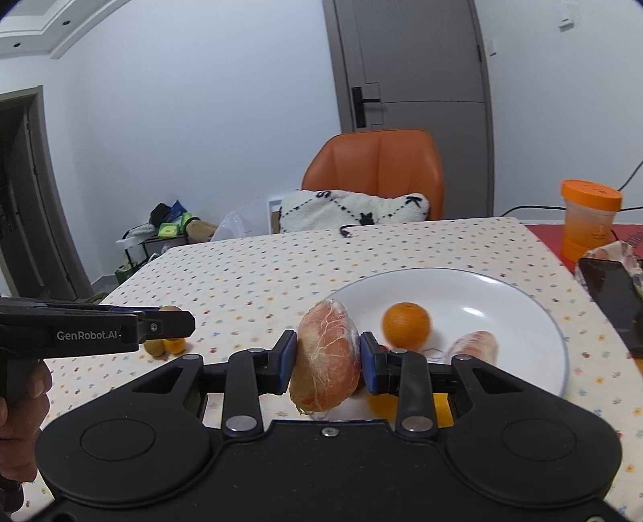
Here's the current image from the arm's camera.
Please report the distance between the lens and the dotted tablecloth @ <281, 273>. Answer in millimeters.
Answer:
Approx. 419 millimeters.
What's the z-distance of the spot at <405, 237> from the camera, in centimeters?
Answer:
Approx. 47.1 centimeters.
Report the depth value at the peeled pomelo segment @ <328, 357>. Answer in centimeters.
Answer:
Approx. 12.1 centimeters.
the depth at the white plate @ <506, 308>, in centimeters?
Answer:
Approx. 23.0 centimeters.
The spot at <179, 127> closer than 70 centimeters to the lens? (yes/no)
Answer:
No.
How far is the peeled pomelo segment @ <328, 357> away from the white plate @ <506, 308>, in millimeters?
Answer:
Approx. 190 millimeters.
